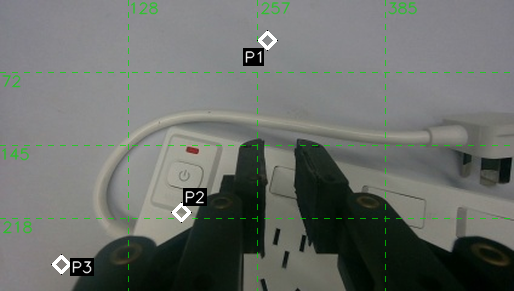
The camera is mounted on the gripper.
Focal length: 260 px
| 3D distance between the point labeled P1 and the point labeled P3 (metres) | 0.188 |
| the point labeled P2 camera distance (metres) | 0.130 |
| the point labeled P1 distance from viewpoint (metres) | 0.179 |
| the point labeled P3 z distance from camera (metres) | 0.153 |
